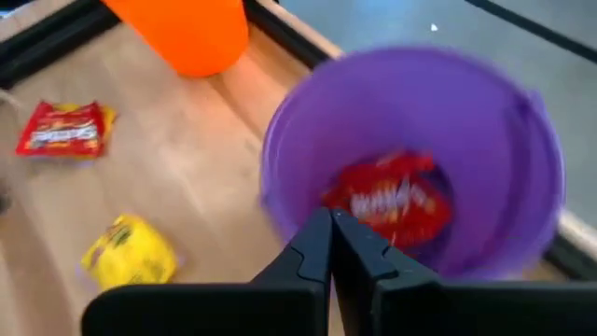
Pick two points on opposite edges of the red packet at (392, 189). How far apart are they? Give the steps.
True size ≈ 8.8 cm
Opposite edges: (350, 166), (450, 222)
Apparent size = sqrt((450 - 350)^2 + (222 - 166)^2) = 115 px
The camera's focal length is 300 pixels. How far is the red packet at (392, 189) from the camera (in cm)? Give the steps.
Depth = focal length * true size / apparent size = 300 * 8.8 / 115 = 23.0 cm
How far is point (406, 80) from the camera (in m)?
0.20
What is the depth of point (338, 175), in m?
0.26
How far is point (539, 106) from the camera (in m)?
0.15
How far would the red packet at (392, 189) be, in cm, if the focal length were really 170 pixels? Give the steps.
Depth = focal length * true size / apparent size = 170 * 8.8 / 115 = 13.0 cm
